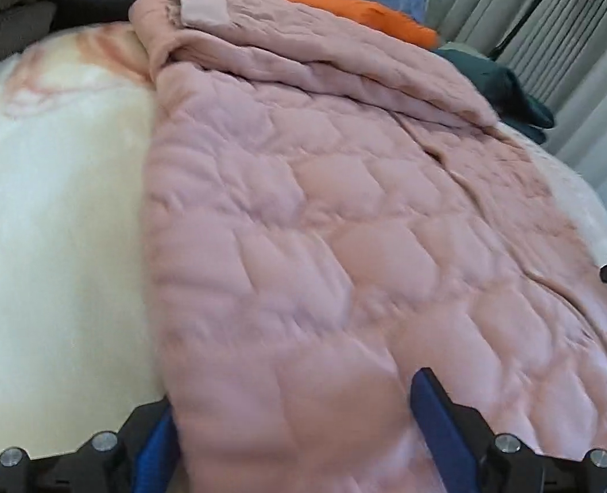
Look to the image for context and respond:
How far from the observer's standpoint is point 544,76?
1.053 m

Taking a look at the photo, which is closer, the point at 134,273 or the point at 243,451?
the point at 243,451

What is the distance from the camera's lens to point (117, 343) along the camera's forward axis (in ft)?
0.324

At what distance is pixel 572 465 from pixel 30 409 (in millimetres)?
149

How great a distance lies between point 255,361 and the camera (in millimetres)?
101

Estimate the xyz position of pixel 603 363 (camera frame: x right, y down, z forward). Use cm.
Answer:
(19.4, 6.9, 15.6)

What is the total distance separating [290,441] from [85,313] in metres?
0.078

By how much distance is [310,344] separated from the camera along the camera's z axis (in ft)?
0.370

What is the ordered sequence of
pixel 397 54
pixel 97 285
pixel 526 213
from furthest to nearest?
pixel 397 54 → pixel 526 213 → pixel 97 285

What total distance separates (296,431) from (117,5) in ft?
1.443

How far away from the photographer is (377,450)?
0.092m

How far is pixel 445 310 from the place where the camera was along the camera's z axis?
14.5 cm

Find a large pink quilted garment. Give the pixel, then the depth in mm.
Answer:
(335, 260), 143 mm

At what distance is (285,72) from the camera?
24.8 centimetres

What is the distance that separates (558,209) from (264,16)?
36.4cm

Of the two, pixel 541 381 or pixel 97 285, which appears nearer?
pixel 97 285

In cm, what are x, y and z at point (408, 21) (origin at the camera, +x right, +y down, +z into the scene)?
(17.9, -39.7, 50.6)

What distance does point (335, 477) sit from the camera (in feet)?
0.273
